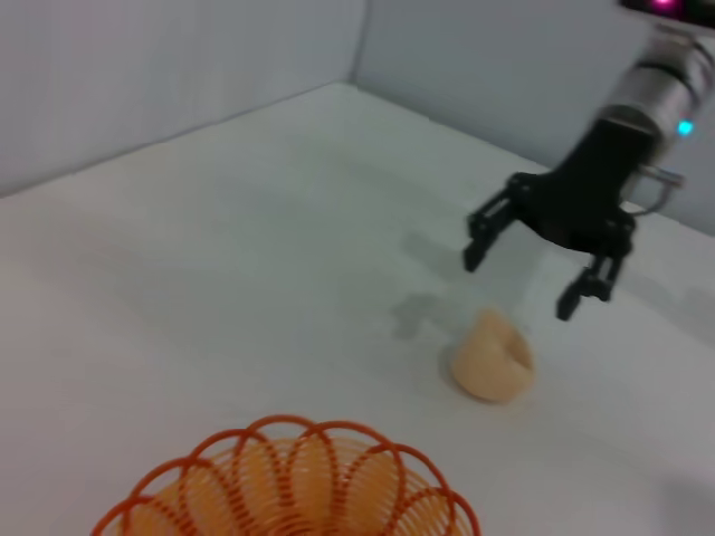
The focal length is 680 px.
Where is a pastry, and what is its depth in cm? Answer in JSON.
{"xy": [492, 357], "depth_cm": 41.9}
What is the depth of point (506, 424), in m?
0.421
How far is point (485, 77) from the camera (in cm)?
84.9
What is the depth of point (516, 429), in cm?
42.1
